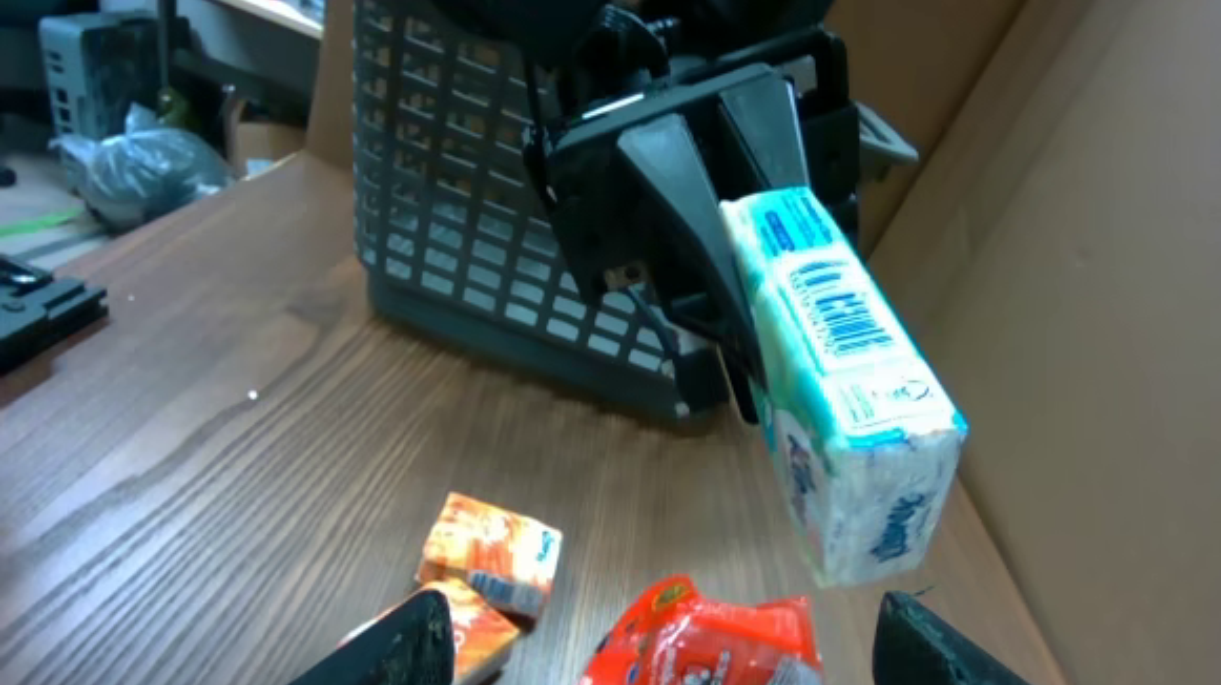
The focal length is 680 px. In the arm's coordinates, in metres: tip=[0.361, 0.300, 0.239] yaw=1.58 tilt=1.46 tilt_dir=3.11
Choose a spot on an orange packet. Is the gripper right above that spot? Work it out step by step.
Orange packet: at (484, 629)
Spot straight below the gripper: below the image
Error right in the image: about -0.009 m
Error up in the image: about 0.157 m
Image right, in the arm's axes = (cos(yaw), sin(yaw)) = (cos(1.58), sin(1.58)) = (-0.009, 1.000)
Image up, in the arm's axes = (-sin(yaw), cos(yaw)) = (-1.000, -0.009)
Move = error right * image right + error up * image up = -0.009 * (-0.009, 1.000) + 0.157 * (-1.000, -0.009) = (-0.157, -0.010) m
Target = tip + move = (0.361, 0.300) + (-0.157, -0.010) = (0.204, 0.290) m
Length of the move = sqrt((-0.157)^2 + (-0.010)^2) = 0.157 m
Lined up (within 0.02 m)? 0.157 >= 0.02, so no
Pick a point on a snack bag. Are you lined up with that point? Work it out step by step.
Snack bag: at (702, 671)
Spot straight below the gripper: below the image
Error right in the image: about 0.098 m
Error up in the image: about 0.148 m
Image right, in the arm's axes = (cos(yaw), sin(yaw)) = (cos(1.58), sin(1.58)) = (-0.009, 1.000)
Image up, in the arm's axes = (-sin(yaw), cos(yaw)) = (-1.000, -0.009)
Move = error right * image right + error up * image up = 0.098 * (-0.009, 1.000) + 0.148 * (-1.000, -0.009) = (-0.149, 0.097) m
Target = tip + move = (0.361, 0.300) + (-0.149, 0.097) = (0.212, 0.397) m
Length of the move = sqrt((-0.149)^2 + 0.097^2) = 0.178 m
Lined up (within 0.02 m)? 0.178 >= 0.02, so no
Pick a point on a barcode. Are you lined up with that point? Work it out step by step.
Barcode: at (829, 284)
Spot straight below the gripper: below the image
Error right in the image: about 0.019 m
Error up in the image: about 0.057 m
Image right, in the arm's axes = (cos(yaw), sin(yaw)) = (cos(1.58), sin(1.58)) = (-0.009, 1.000)
Image up, in the arm's axes = (-sin(yaw), cos(yaw)) = (-1.000, -0.009)
Move = error right * image right + error up * image up = 0.019 * (-0.009, 1.000) + 0.057 * (-1.000, -0.009) = (-0.057, 0.018) m
Target = tip + move = (0.361, 0.300) + (-0.057, 0.018) = (0.304, 0.318) m
Length of the move = sqrt((-0.057)^2 + 0.018^2) = 0.060 m
Lined up (within 0.02 m)? 0.060 >= 0.02, so no
